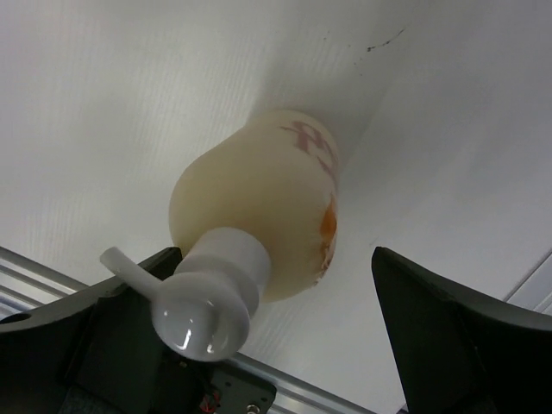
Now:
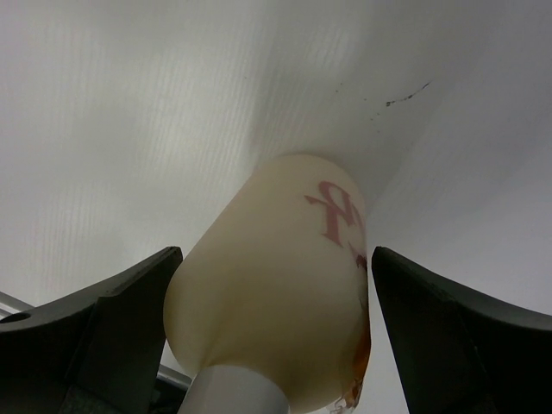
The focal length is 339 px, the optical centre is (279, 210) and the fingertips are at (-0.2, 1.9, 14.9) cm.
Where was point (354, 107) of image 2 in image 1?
[340, 53]
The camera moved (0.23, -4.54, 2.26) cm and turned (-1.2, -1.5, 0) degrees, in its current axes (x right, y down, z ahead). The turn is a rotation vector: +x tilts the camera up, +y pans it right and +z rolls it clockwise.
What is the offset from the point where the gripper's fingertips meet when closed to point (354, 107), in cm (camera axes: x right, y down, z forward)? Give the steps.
Same point in image 1: (340, 53)
Lens distortion: small
Without the rotation = (340, 53) rotated by (1.2, 1.5, 0) degrees = (350, 43)
Parallax in y = 43 - 107 = -64 px
Pixels from centre = 43 - 210 = -167 px
Depth = (focal length * move down - pixels from centre * move ahead) / parallax = (339 * (-4.54) - (-167) * 2.26) / (-64) = (-1539.06 - (-377.42)) / (-64) = -1161.64 / (-64) = 18.2 cm
Right of the camera = (x - centre x) * depth / focal length = (354 - 279) * 18.2 / 339 = 4.0 cm
Down from the camera = (y - centre y) * depth / focal length = (107 - 210) * 18.2 / 339 = -5.5 cm
Offset = (right, down, depth) - fingertips = (4.0, -5.5, 18.2) - (-0.2, 1.9, 14.9) = (4.2, -7.4, 3.3) cm
Between the fingers? no
